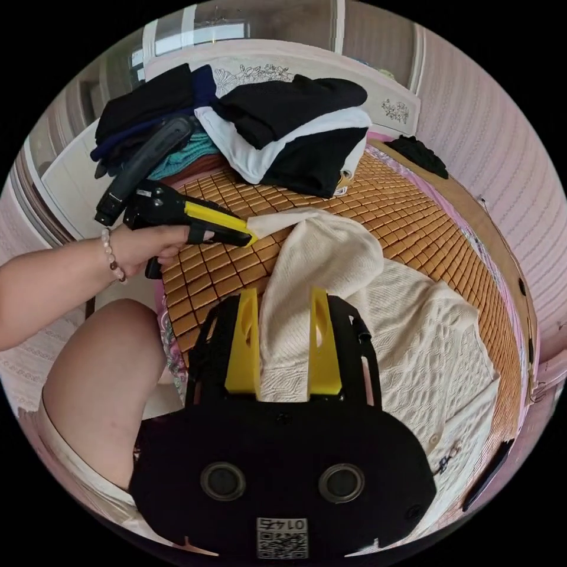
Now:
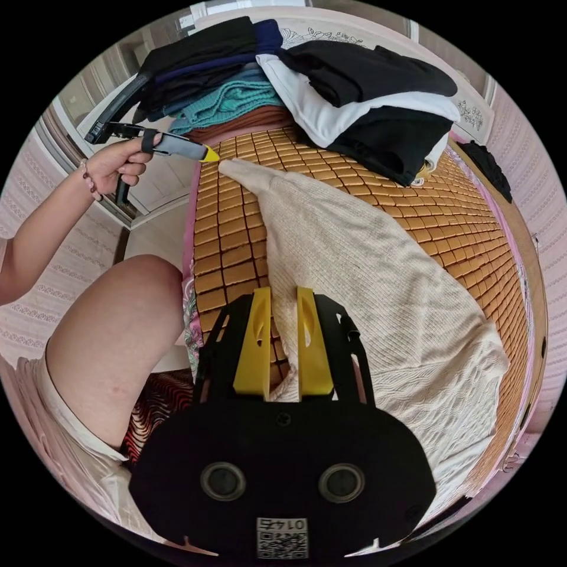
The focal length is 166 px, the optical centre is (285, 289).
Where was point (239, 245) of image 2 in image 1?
[200, 276]
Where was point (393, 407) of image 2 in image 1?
hidden
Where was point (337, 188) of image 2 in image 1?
[275, 214]
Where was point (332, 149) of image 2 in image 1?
[264, 182]
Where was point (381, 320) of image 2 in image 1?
hidden
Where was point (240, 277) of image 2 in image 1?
[204, 301]
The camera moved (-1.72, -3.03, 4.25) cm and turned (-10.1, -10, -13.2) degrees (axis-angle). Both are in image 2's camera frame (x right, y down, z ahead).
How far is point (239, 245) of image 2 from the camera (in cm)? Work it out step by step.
In image 1: (200, 276)
Lens distortion: too large to triangulate
Estimated depth ~ 19.0 cm
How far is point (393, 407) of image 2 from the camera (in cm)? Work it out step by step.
In image 1: hidden, so can't triangulate
Estimated depth ~ 12.8 cm
